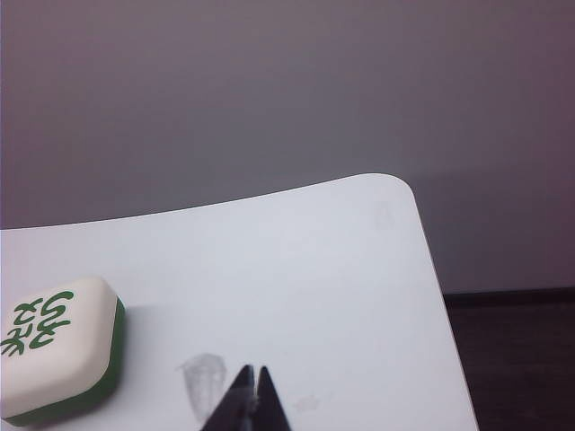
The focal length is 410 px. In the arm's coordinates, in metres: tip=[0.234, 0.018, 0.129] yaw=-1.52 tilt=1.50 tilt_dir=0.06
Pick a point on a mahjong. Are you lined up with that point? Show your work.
Mahjong: at (56, 360)
Spot straight below the gripper: below the image
Gap right in the image ≈ -0.185 m
Gap up in the image ≈ 0.113 m
Image right, in the arm's axes = (cos(yaw), sin(yaw)) = (cos(-1.52), sin(-1.52)) = (0.051, -0.999)
Image up, in the arm's axes = (-sin(yaw), cos(yaw)) = (0.999, 0.051)
Move = gap right × image right + gap up × image up = -0.185 × (0.051, -0.999) + 0.113 × (0.999, 0.051) = (0.103, 0.191) m
New position = tip + move = (0.234, 0.018) + (0.103, 0.191) = (0.337, 0.209) m
Length of the move = √(0.103² + 0.191²) = 0.217 m
Lined up (within 0.02 m)? 0.217 ≥ 0.02, so no
